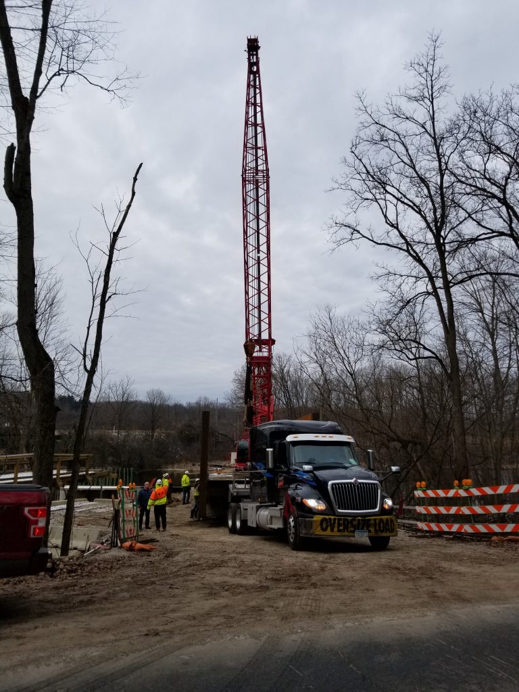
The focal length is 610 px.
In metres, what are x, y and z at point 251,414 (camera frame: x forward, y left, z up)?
(24.61, 0.31, -2.77)

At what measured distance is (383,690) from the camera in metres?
4.47

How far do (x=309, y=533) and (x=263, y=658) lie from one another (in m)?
7.74

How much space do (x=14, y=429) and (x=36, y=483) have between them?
15720 millimetres

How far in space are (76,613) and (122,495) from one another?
7.69 m

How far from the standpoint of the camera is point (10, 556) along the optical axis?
20.7ft

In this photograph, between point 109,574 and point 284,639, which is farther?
point 109,574

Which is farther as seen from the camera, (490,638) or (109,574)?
(109,574)

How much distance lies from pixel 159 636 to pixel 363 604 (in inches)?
105

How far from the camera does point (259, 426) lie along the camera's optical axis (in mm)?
17484

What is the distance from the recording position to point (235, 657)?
5.24m

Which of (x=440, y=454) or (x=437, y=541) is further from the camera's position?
(x=440, y=454)

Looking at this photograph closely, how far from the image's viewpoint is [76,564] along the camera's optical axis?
1128 centimetres

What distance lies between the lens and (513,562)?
10.8m

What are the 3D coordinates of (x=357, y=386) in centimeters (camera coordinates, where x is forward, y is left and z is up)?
(2916, -467, -192)

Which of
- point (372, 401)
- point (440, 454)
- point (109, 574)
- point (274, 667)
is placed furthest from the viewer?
point (372, 401)

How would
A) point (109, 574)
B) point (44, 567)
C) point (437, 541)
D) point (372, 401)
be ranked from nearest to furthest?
point (44, 567)
point (109, 574)
point (437, 541)
point (372, 401)

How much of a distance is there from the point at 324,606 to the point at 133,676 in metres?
3.08

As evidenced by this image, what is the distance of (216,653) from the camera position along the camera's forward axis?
5367mm

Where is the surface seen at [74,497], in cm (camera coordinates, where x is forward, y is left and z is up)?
(1277, 388, -318)

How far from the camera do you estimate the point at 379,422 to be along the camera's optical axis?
98.8 feet

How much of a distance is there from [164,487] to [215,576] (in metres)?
9.51

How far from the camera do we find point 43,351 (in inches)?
437
